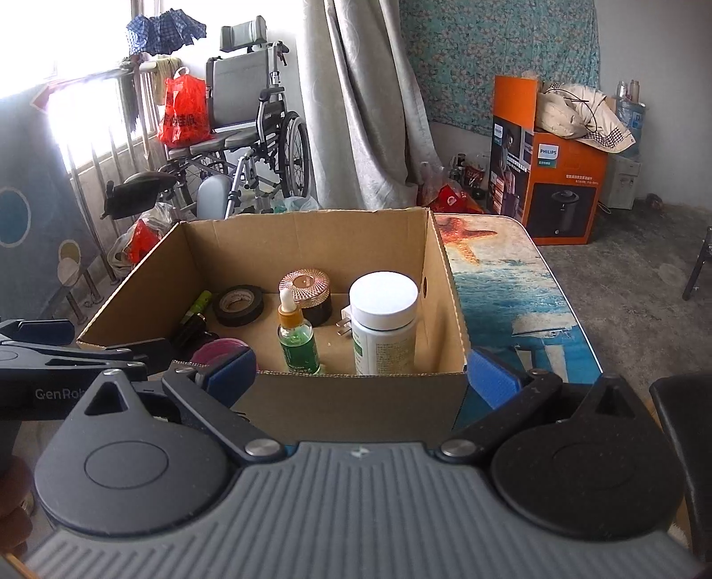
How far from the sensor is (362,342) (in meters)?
0.25

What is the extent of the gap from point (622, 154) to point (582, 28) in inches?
34.52

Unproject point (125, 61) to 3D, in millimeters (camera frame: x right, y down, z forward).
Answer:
(-1251, -1112, 1162)

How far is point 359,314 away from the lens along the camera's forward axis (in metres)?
0.24

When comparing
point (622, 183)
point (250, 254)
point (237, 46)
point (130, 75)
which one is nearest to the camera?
point (250, 254)

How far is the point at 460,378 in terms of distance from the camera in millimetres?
180

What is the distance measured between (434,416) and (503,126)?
5.048ft

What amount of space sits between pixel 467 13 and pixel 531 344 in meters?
1.95

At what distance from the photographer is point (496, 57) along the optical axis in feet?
5.08

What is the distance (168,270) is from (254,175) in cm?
100.1

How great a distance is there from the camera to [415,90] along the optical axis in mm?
1189

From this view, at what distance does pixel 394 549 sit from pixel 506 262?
19.21 inches

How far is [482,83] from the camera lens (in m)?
1.65

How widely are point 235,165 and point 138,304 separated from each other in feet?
5.03

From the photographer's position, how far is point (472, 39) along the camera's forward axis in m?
1.50

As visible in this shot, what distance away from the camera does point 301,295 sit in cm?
35.4

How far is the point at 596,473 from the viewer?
3.9 cm

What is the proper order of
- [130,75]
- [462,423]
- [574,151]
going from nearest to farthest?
[462,423] < [574,151] < [130,75]

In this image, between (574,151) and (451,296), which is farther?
(574,151)

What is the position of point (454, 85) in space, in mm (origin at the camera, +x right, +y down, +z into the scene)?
(545, -1087, 1679)

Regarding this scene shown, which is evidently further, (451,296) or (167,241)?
(167,241)

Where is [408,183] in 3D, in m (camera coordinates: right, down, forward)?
(0.225, -0.414, 1.524)
